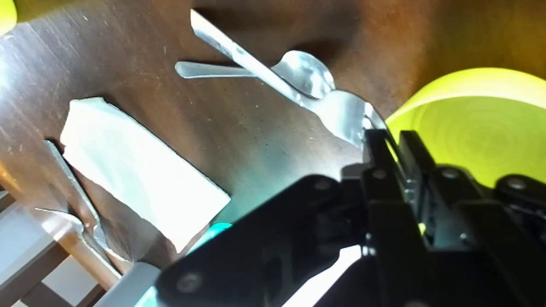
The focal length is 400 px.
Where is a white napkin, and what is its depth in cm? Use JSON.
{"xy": [117, 154], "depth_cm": 39.1}
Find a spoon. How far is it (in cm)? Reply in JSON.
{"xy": [300, 68], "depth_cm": 24.4}
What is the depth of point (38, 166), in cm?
48.8
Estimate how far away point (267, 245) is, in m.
0.095
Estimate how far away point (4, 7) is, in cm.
31.9
